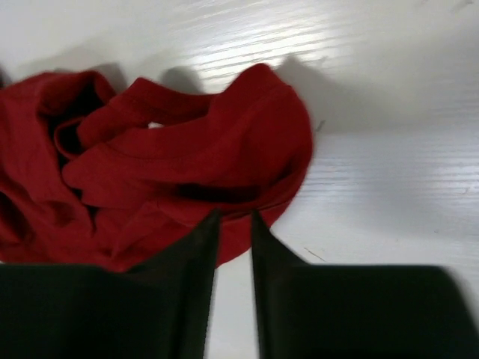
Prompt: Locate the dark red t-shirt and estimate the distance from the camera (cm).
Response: 187,157, 15.6 centimeters

